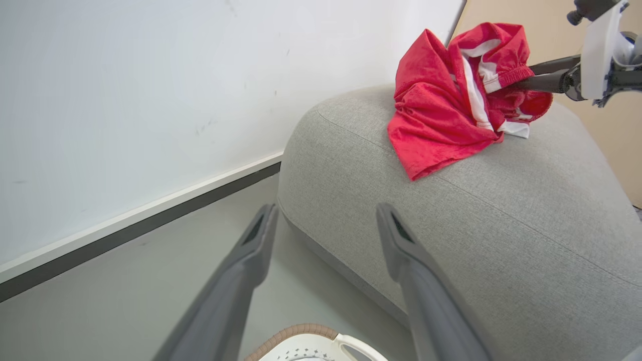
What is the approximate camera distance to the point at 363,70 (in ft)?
2.892

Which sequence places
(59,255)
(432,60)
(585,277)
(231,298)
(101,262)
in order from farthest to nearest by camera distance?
1. (101,262)
2. (59,255)
3. (432,60)
4. (585,277)
5. (231,298)

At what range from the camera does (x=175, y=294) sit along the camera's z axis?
44.7 centimetres

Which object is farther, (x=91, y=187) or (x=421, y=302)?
(x=91, y=187)

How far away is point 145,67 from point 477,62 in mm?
511

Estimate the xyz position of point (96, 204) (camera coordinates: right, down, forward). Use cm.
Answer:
(-40.7, 2.3, 42.2)

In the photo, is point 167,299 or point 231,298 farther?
point 167,299

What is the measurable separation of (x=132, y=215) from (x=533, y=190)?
671 millimetres

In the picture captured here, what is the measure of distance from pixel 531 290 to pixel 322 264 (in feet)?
1.266

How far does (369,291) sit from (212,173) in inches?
17.77

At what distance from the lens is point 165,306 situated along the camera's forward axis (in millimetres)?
427

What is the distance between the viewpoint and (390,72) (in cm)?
104.8

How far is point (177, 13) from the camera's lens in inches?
14.53

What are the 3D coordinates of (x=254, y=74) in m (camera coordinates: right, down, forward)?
(-0.152, -0.264, 0.543)

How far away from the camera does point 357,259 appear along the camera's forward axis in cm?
41.4

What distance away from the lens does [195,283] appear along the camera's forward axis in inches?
18.52

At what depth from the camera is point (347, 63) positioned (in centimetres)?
78.8
